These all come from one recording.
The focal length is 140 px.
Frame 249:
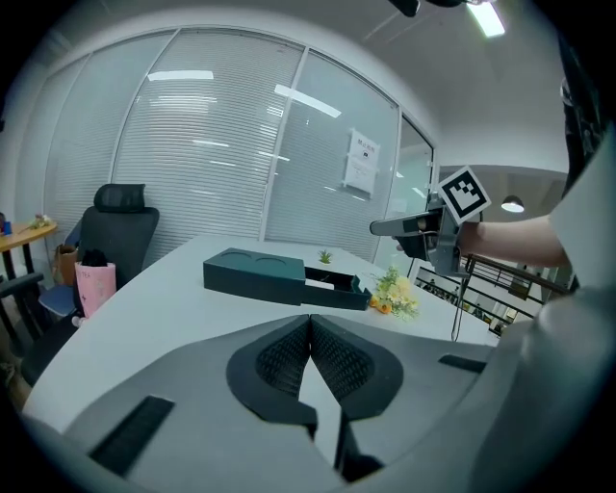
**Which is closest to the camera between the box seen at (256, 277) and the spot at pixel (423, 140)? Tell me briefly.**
The box seen at (256, 277), I think.

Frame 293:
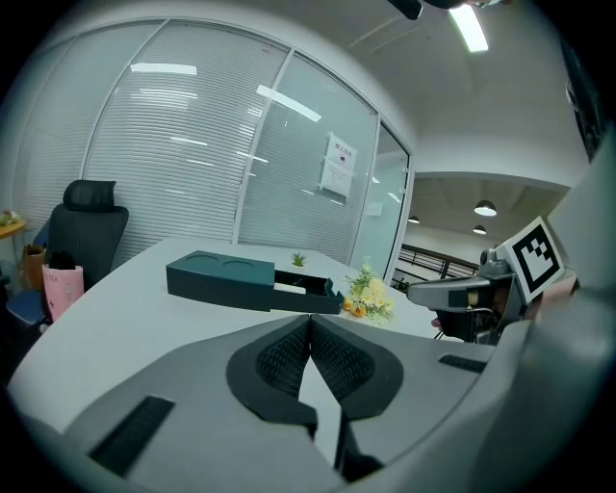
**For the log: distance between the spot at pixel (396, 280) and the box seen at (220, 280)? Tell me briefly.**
~263.2 centimetres

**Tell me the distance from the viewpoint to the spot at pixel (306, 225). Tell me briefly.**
113.1 centimetres or so.

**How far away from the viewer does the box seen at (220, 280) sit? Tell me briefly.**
Close to 26.7 centimetres.

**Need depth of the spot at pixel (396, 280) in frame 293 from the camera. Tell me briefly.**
Its depth is about 222.8 centimetres.

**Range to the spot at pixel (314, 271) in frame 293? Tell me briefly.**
65.9 centimetres, roughly.

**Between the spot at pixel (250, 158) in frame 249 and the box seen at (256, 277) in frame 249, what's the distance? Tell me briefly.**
About 80.9 centimetres apart.

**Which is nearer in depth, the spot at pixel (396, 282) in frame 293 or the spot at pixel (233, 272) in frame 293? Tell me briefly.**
The spot at pixel (233, 272) in frame 293 sits closer.

